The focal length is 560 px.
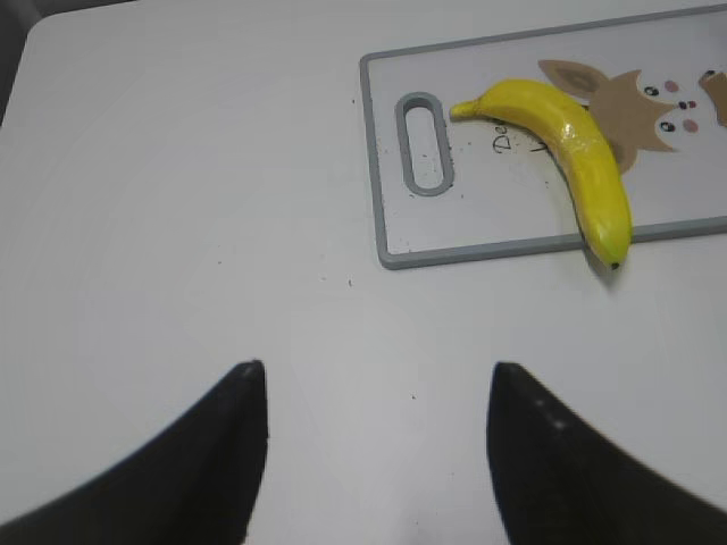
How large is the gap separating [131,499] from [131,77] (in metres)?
0.572

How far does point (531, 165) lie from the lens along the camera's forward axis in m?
0.456

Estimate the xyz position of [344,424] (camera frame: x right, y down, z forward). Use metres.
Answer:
(-0.013, 0.115, 0.379)

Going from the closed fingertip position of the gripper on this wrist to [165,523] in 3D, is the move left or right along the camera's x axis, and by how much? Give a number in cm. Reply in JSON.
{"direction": "left", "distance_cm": 2.5}

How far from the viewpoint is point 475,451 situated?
14.23 inches

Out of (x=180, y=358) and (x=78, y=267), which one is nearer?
(x=180, y=358)

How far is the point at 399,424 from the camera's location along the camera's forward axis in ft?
1.230

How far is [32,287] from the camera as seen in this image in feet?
1.504

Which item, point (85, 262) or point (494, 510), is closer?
point (494, 510)

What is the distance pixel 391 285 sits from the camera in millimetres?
425

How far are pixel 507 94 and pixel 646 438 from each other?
0.908 ft

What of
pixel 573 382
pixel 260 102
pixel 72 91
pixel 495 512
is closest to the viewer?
pixel 495 512

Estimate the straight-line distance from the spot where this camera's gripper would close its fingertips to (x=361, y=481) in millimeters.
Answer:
266

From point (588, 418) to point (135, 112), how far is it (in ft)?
1.543

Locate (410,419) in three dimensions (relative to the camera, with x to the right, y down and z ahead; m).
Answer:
(0.031, 0.111, 0.376)

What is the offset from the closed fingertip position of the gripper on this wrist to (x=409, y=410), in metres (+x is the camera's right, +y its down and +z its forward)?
(0.028, 0.074, 0.258)

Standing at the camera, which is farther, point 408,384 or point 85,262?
point 85,262

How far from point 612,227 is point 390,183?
0.173m

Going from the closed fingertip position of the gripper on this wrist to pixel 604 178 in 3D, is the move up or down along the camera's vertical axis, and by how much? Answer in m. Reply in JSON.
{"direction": "up", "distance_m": 0.086}

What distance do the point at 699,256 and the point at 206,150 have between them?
41.0cm

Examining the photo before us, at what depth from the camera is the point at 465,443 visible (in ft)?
1.195

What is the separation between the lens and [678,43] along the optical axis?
50.1cm

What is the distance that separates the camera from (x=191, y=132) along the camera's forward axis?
0.520 m

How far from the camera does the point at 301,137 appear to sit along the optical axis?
502 millimetres

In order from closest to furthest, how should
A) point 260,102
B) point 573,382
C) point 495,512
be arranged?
point 495,512 < point 573,382 < point 260,102

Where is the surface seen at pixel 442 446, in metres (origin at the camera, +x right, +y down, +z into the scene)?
(0.051, 0.126, 0.365)

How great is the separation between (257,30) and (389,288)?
0.324 m
